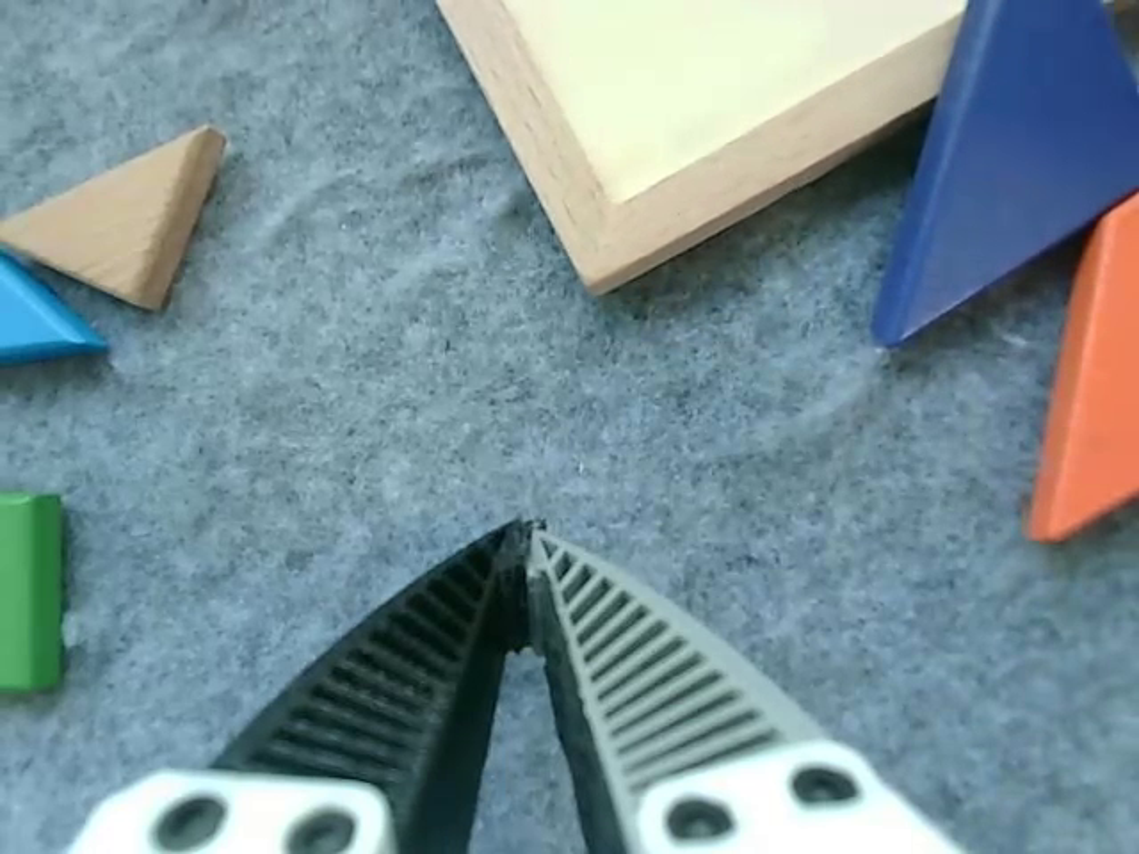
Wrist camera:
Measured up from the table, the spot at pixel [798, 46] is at 0 mm.
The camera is 132 mm above the table.
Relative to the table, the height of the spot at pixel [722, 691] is 40 mm.
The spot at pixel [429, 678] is 40 mm above the table.
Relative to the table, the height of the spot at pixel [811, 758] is 51 mm.
